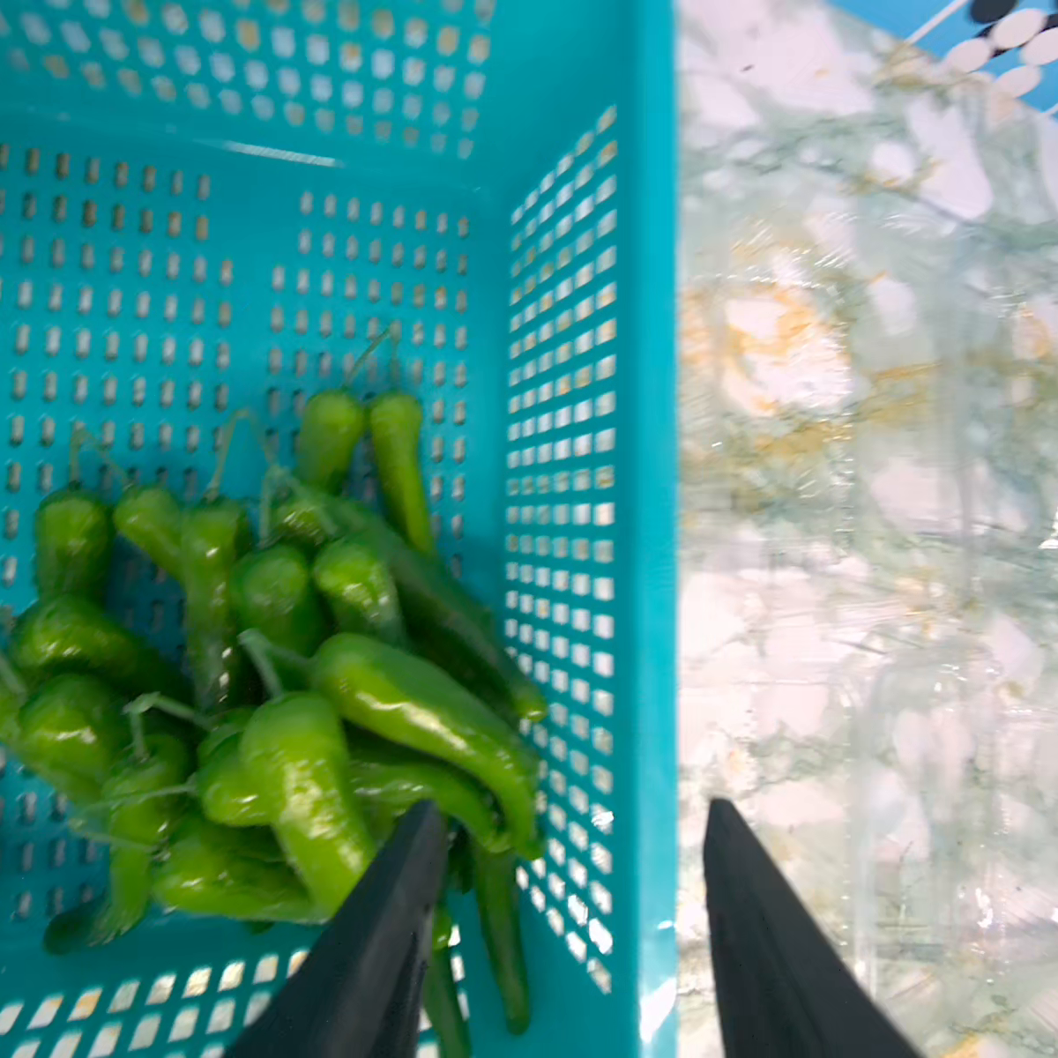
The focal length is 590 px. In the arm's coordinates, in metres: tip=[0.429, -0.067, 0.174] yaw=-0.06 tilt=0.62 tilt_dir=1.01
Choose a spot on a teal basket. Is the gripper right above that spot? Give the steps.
Teal basket: pixel (649, 458)
Where the gripper would land: (465, 705)
Gap right in the image ≈ 0.046 m
Gap up in the image ≈ 0.066 m
Image right, in the arm's axes = (cos(yaw), sin(yaw)) = (cos(-0.06), sin(-0.06)) = (0.998, -0.060)
Image up, in the arm's axes = (-sin(yaw), cos(yaw)) = (0.060, 0.998)
Move = gap right · image right + gap up · image up = 0.046 · (0.998, -0.060) + 0.066 · (0.060, 0.998) = (0.050, 0.063) m
New position = tip + move = (0.429, -0.067) + (0.050, 0.063) = (0.479, -0.004) m
Distance to move = √(0.050² + 0.063²) = 0.080 m
Lined up (within 0.02 m)? 0.080 ≥ 0.02, so no
